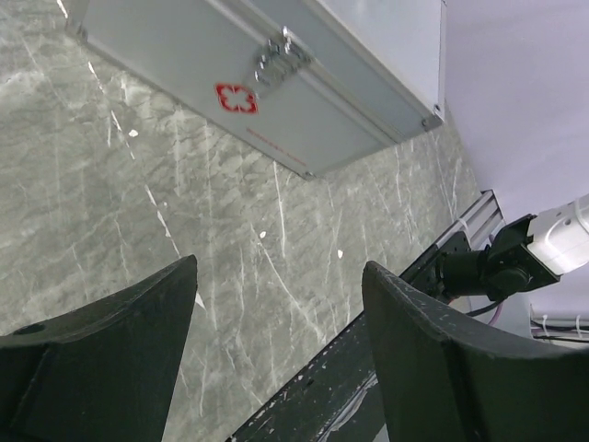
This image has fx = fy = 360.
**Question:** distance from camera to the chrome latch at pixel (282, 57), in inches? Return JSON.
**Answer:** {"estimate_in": 9.5}

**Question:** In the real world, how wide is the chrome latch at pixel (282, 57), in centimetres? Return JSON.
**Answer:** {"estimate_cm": 2.6}

